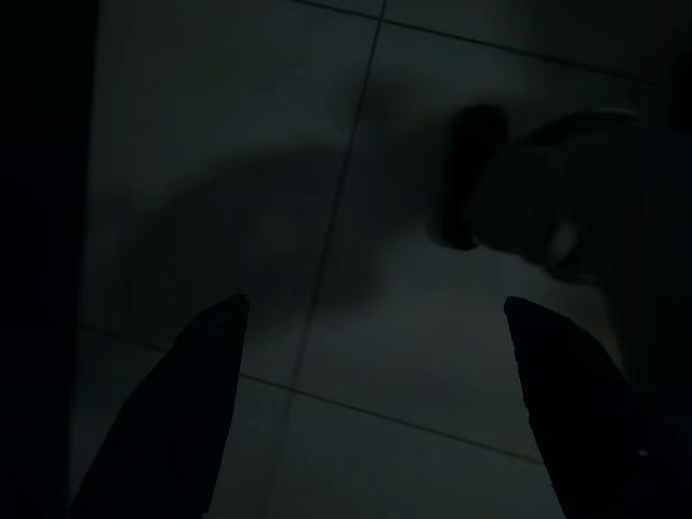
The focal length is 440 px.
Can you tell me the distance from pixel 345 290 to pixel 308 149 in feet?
0.639

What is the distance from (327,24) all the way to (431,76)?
14.2 centimetres

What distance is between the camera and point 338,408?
659 millimetres

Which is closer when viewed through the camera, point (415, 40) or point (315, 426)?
point (415, 40)

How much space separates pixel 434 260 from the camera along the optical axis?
0.597 m

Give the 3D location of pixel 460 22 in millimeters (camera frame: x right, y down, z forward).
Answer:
(130, -278, 516)

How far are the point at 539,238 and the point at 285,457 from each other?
585 millimetres

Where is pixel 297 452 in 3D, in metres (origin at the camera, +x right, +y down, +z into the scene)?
(-0.081, 0.302, 0.685)

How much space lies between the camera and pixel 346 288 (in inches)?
23.94

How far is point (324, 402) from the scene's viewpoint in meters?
0.658

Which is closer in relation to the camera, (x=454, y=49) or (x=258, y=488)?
(x=454, y=49)

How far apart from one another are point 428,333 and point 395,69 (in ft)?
1.148

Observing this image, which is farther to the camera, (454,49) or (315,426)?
(315,426)

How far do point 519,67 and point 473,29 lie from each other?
0.071 metres

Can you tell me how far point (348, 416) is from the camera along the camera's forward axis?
2.174ft

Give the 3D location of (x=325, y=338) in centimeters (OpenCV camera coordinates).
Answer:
(-3.4, 11.6, 63.7)

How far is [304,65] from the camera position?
0.548 meters

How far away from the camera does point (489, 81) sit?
20.77 inches

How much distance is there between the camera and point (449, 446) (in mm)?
657

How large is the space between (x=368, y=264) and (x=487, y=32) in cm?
31.6

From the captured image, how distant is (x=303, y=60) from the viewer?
0.547 metres
